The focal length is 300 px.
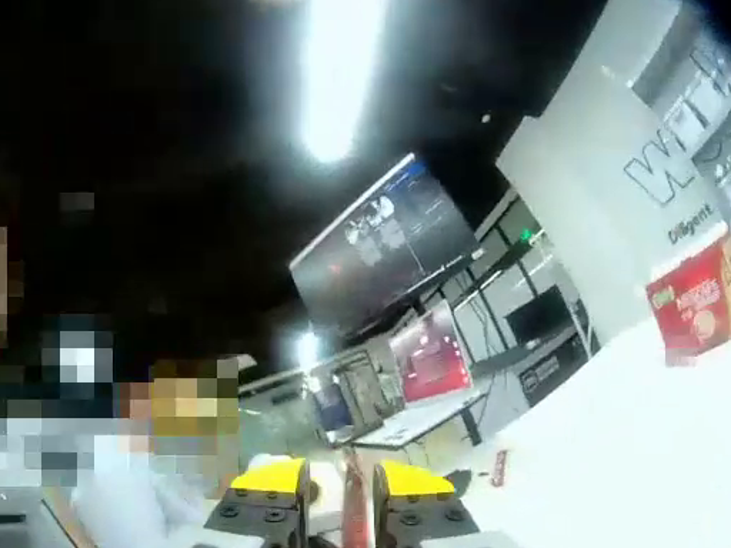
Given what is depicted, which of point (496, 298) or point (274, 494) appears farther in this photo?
point (496, 298)

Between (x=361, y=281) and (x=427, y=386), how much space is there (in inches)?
14.23

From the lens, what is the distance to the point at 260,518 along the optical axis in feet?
0.18

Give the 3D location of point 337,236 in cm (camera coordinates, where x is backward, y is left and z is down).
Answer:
(-95.4, 8.7, -12.1)

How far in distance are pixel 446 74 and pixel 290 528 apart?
8.154 ft

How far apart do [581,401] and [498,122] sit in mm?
2680

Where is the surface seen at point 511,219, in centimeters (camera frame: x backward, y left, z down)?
(-367.3, -194.7, -78.5)

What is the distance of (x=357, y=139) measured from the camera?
7.283 ft

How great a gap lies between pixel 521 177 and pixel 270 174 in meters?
2.33

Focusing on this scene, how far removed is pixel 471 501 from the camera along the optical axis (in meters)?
0.35

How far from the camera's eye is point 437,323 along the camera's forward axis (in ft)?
2.55

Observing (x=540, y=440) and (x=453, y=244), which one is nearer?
(x=540, y=440)

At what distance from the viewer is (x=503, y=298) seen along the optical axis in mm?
4118

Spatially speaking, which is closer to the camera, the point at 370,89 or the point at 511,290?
the point at 370,89

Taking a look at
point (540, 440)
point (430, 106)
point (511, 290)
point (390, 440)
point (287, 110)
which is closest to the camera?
point (540, 440)

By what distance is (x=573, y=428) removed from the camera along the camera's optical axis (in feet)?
1.36

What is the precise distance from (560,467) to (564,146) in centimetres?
280.4

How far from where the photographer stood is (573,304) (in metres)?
2.22

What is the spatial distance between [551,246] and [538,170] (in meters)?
0.73

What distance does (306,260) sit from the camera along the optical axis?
103.9 centimetres

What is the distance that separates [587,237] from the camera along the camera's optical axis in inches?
83.49

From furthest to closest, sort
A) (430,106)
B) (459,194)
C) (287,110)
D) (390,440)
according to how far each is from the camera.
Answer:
(459,194) → (430,106) → (287,110) → (390,440)

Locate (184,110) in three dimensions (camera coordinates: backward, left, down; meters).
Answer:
(-1.420, 1.058, -1.062)
